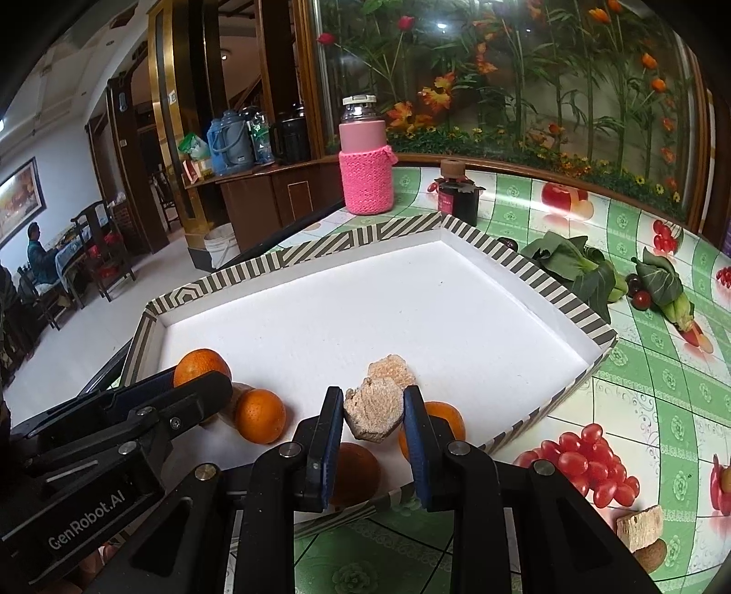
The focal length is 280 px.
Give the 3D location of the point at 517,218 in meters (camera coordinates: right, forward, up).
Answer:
(0.228, 0.365, 0.163)

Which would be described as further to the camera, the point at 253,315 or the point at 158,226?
the point at 158,226

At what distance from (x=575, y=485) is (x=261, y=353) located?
228 millimetres

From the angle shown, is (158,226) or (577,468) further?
(158,226)

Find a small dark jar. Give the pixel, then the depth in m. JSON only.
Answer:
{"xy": [457, 196], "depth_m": 0.324}

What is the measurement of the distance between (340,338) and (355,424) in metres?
0.104

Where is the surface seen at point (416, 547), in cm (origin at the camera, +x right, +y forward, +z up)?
(2.3, 10.1, -10.4)

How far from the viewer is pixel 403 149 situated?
3.337 ft

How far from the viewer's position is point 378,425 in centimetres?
10.8

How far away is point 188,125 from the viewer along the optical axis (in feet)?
4.021

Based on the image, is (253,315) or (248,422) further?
(253,315)

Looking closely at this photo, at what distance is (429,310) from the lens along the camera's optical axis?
222mm

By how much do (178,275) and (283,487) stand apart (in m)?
2.641

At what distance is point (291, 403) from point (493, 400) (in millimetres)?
125

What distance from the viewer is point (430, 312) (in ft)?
0.721

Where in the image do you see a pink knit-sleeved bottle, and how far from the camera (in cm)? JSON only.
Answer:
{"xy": [366, 176], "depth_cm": 36.4}

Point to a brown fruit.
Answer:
[652, 557]

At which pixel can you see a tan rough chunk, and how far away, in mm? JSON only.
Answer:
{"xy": [373, 413], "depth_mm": 110}

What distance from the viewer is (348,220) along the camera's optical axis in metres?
0.402

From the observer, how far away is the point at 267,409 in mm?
138

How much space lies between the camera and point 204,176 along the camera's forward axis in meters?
1.361
